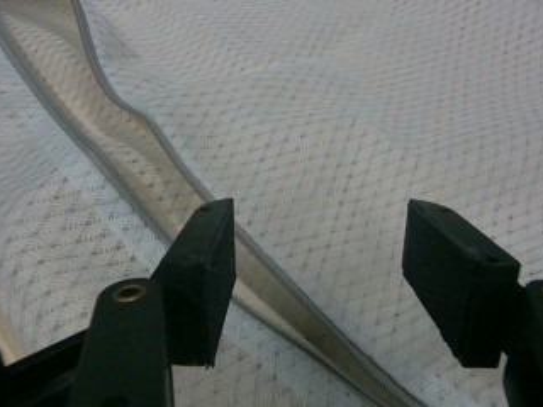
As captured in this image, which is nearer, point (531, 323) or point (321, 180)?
point (531, 323)

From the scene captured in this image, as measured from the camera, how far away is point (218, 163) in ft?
0.506

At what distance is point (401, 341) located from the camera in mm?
123

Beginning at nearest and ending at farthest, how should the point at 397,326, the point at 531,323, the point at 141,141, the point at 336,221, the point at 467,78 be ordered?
the point at 531,323 < the point at 397,326 < the point at 336,221 < the point at 141,141 < the point at 467,78

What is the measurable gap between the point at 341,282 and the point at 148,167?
0.304 ft

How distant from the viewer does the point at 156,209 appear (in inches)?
5.93

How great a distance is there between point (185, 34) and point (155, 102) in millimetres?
74

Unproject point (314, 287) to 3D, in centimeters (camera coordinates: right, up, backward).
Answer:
(1.6, -3.0, -13.3)

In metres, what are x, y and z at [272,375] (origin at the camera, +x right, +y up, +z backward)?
(0.000, -0.055, -0.117)

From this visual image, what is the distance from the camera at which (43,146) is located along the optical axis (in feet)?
0.497

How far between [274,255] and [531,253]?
101mm

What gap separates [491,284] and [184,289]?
58 millimetres

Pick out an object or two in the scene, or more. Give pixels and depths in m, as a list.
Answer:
- zipper tape [184, 168]: 0.150 m

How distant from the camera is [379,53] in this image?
0.705ft

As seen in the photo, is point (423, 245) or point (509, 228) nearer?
point (423, 245)

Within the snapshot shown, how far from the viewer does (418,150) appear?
16.5 centimetres

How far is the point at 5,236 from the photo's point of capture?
0.126 m

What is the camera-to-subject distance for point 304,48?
0.216 meters
